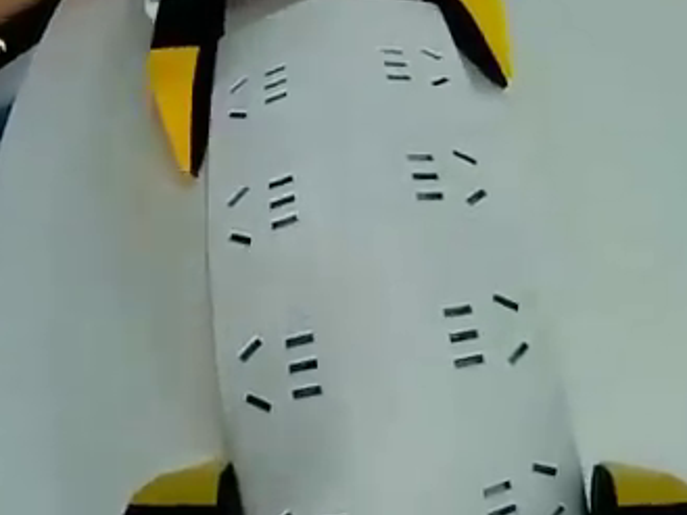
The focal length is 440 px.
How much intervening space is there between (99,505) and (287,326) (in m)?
0.106

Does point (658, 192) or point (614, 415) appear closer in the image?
point (614, 415)

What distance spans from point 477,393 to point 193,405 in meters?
0.092

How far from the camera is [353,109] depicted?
0.134 metres

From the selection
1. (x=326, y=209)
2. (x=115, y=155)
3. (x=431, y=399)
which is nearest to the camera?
(x=431, y=399)

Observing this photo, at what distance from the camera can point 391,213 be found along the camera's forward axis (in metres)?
0.122

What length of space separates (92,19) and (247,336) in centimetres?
24.7

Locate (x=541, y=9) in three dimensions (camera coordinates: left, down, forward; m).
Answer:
(-0.095, -0.131, 0.184)

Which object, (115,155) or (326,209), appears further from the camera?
(115,155)

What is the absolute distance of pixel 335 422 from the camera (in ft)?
0.338

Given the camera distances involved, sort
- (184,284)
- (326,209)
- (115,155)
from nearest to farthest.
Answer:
(326,209) < (184,284) < (115,155)

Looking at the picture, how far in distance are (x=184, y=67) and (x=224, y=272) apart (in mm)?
82

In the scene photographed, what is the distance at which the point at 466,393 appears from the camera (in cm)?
10.3

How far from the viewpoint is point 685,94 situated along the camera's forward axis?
16.1cm

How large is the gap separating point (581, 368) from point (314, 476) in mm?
91

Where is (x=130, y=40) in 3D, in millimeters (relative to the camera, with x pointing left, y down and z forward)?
(123, -120, 205)

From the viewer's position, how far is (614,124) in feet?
0.514

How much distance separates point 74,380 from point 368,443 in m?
0.119

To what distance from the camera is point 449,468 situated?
0.095 meters

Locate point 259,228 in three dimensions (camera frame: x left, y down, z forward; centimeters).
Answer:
(2.5, -0.9, 12.8)

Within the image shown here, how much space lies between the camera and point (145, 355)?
0.471 feet

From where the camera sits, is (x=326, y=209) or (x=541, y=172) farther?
(x=541, y=172)

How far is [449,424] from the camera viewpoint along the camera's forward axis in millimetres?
100
